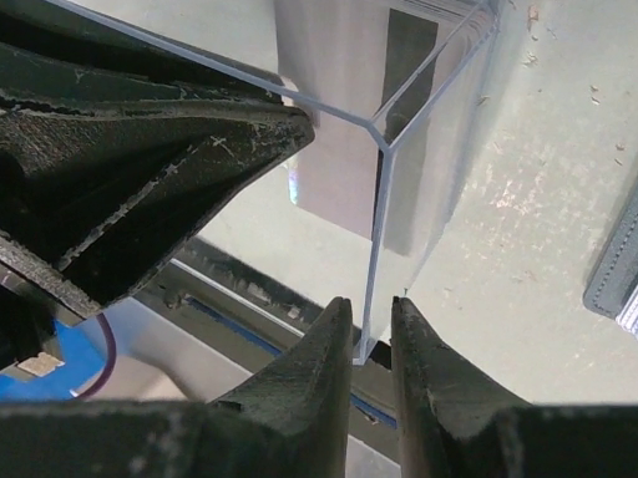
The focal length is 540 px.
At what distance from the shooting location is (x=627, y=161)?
0.448 feet

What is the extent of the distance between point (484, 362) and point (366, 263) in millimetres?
72

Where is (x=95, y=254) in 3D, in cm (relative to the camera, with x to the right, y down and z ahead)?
(-6.1, 0.4, 15.3)

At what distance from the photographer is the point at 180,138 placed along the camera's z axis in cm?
14.1

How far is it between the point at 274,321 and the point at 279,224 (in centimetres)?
9.4

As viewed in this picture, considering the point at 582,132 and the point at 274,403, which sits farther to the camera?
the point at 582,132

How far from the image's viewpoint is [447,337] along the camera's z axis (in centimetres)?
24.3

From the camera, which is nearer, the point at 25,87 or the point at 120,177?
the point at 25,87

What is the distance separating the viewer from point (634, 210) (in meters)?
0.14

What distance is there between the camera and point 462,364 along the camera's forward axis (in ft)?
0.31

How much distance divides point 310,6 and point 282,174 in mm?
95

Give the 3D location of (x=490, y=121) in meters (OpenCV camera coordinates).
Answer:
(0.051, -0.035, 0.153)

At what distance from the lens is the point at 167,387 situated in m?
0.56

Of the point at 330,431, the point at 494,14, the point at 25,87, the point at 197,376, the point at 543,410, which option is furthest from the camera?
the point at 197,376

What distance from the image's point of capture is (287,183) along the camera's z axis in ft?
0.76

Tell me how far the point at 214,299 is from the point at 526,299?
220 millimetres

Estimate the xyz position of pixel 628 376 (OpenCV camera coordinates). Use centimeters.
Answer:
(11.8, 5.2, 19.1)

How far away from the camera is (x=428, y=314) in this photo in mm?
239

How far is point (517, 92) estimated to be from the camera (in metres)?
0.14

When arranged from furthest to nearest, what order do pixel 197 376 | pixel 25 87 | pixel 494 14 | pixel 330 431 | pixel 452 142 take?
pixel 197 376
pixel 452 142
pixel 494 14
pixel 25 87
pixel 330 431

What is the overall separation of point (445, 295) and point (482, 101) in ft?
0.31

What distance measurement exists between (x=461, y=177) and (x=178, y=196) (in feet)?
0.29
